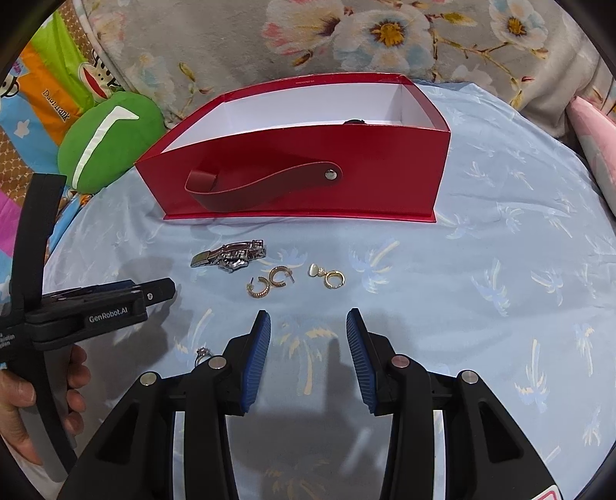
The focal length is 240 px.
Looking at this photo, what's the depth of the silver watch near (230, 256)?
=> Looks like 20 centimetres.
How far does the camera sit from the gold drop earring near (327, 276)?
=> About 19 centimetres from the camera.
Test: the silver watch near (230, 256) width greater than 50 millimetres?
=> no
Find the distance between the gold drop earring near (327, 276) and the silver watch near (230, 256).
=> Best guess: 9 centimetres.
